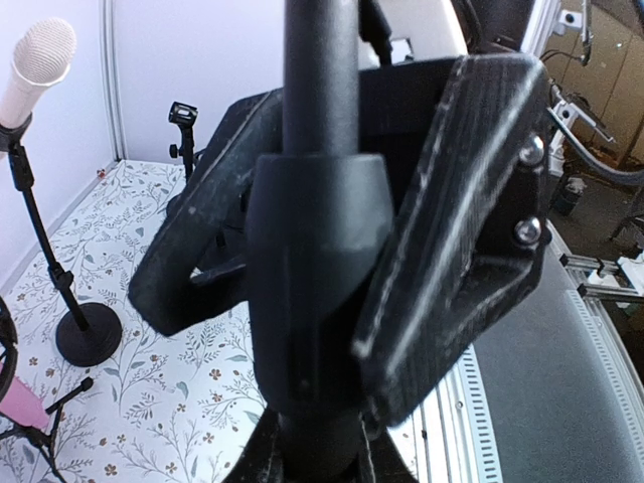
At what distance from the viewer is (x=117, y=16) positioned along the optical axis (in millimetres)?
626

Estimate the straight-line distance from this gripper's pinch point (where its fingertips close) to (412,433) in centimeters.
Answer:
39.4

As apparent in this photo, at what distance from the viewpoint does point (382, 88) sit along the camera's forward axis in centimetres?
9.0

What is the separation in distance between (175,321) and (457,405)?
48.6 centimetres

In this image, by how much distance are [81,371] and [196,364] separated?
17.7 cm

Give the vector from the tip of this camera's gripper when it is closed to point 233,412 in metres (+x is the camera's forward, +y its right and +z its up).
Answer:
(0.300, -0.109, -0.173)

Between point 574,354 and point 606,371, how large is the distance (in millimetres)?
96

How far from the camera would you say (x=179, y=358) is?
0.438m

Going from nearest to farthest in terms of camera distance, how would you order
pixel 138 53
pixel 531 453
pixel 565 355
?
pixel 531 453, pixel 565 355, pixel 138 53

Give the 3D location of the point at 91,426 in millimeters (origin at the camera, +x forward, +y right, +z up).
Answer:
(330, -294, -244)

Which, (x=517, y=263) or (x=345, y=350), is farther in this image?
(x=517, y=263)

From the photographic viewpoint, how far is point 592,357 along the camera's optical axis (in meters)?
0.523

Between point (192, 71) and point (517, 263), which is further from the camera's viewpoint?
point (192, 71)

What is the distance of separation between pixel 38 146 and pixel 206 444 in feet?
2.106

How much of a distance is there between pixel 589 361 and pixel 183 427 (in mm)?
731

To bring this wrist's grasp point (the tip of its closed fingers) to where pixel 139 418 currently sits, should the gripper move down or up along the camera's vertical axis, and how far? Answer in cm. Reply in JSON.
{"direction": "down", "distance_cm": 18.0}

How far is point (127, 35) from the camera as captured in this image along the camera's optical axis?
66.1 centimetres

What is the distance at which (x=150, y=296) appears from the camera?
0.241 ft

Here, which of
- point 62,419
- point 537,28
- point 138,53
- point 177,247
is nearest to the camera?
point 177,247

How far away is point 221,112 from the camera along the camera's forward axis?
800 millimetres

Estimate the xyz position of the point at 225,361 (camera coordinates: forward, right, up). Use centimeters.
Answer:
(45.0, -13.1, -17.5)

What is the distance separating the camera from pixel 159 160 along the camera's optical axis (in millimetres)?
893

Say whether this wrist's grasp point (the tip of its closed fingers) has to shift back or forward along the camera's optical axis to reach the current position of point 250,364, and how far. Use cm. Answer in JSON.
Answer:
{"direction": "forward", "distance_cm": 36.0}

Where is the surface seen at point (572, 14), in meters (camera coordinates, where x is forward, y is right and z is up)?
(0.522, 0.581, 0.511)

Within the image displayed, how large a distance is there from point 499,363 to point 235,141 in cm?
57.9

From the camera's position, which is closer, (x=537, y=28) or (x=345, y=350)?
(x=345, y=350)

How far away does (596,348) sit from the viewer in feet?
1.775
